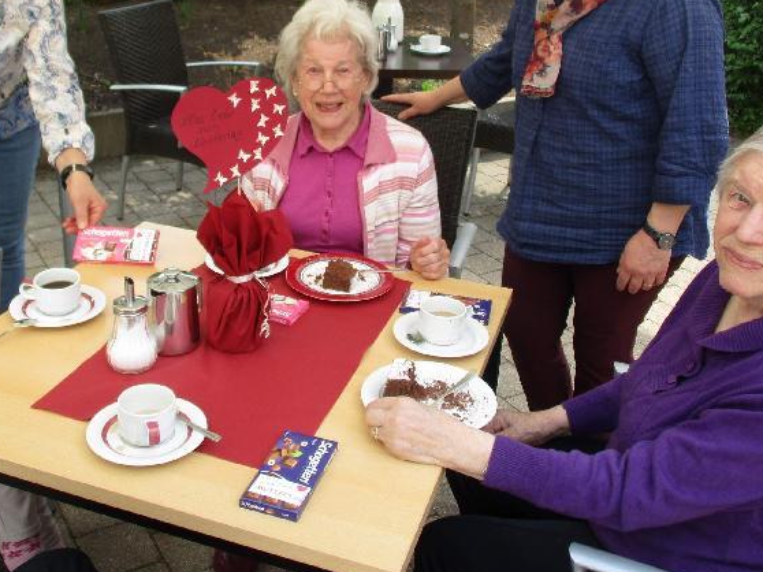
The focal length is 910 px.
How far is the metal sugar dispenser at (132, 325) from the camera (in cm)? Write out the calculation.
Opposite edges: (131, 276), (131, 374)
True size: about 20.8 cm
Size in the image = 374 - 276 = 98 px
Depth = focal length * true size / size in the image = 910 * 20.8 / 98 = 193.1 cm
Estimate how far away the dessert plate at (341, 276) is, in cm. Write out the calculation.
Opposite edges: (284, 279), (393, 279)
True size: about 28.5 cm
Size in the image = 393 - 284 = 109 px
Depth = focal length * true size / size in the image = 910 * 28.5 / 109 = 237.9 cm
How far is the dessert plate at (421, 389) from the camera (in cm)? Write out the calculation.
Opposite edges: (364, 379), (497, 406)
True size: about 28.3 cm
Size in the image = sqrt((497 - 364)^2 + (406 - 379)^2) = 136 px
Depth = focal length * true size / size in the image = 910 * 28.3 / 136 = 189.4 cm
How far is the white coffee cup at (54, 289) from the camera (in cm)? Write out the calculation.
Opposite edges: (20, 291), (81, 291)
True size: about 14.6 cm
Size in the image = 81 - 20 = 61 px
Depth = focal length * true size / size in the image = 910 * 14.6 / 61 = 217.8 cm
